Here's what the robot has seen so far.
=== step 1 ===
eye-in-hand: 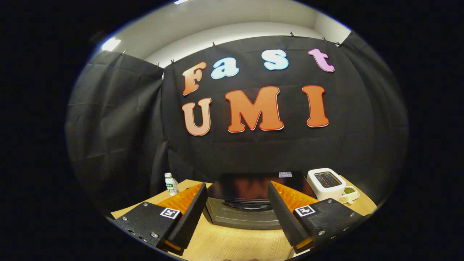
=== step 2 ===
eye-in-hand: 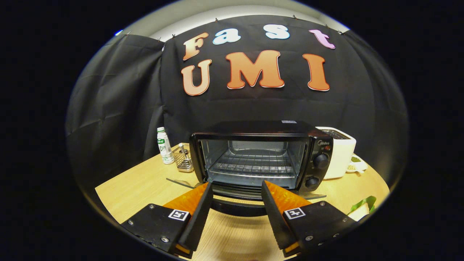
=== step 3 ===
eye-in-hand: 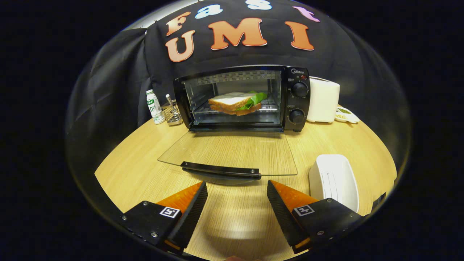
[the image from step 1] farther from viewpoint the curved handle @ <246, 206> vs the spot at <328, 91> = the spot at <328, 91>
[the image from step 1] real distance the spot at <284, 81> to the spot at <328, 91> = 30.9 cm
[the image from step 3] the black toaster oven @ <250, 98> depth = 25.5 cm
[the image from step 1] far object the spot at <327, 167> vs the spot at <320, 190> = the spot at <327, 167>
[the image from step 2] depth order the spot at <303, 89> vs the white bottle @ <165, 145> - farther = the spot at <303, 89>
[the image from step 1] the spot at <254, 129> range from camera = 67.8 cm
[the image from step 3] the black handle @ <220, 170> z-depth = 17.2 cm
